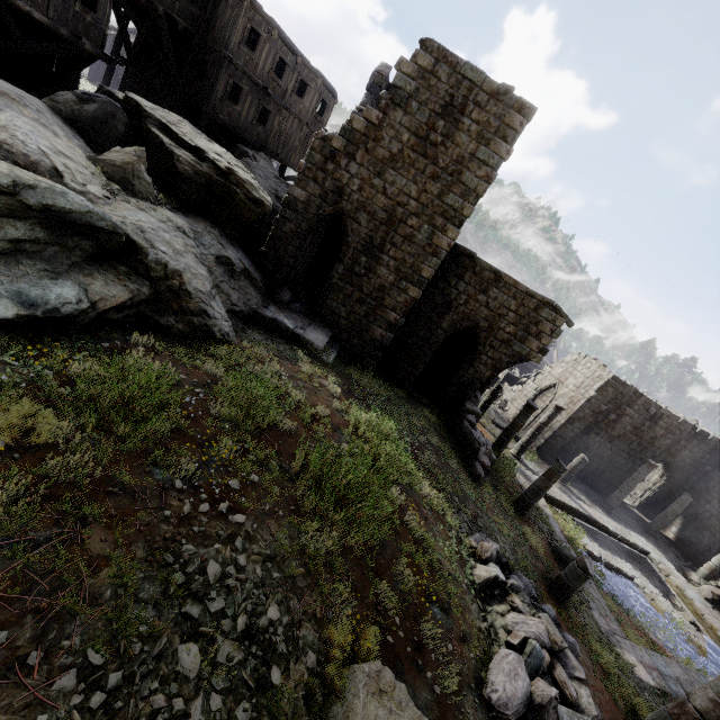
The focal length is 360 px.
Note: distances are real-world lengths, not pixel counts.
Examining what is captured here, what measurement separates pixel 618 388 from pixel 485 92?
61.3 ft

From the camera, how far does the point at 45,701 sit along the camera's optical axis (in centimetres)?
257

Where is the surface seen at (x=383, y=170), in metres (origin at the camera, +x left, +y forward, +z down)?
(-0.80, 12.42, -6.54)

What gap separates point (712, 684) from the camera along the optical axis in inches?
269

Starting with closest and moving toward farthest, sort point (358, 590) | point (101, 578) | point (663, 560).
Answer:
point (101, 578) < point (358, 590) < point (663, 560)

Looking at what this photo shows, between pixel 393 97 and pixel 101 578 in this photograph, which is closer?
pixel 101 578

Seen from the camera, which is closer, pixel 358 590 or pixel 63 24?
pixel 358 590

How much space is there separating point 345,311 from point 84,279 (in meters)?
8.69

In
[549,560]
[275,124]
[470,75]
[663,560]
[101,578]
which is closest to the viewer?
[101,578]

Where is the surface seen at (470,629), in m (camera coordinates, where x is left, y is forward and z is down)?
(-2.00, 6.50, 4.86)

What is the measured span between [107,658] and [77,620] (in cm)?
40

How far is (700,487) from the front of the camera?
2369 cm

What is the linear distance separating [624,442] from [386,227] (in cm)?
2205

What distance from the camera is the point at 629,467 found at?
2425 cm

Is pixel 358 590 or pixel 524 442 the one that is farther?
pixel 524 442

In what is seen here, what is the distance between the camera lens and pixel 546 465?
2308 centimetres

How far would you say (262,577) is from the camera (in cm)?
432

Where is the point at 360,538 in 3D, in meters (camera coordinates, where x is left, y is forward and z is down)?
(-0.01, 5.72, 2.83)

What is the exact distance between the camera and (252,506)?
4977 mm

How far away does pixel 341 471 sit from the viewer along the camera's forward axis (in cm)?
594

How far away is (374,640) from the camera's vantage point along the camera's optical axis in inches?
192

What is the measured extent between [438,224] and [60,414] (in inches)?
471

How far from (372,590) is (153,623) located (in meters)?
3.07
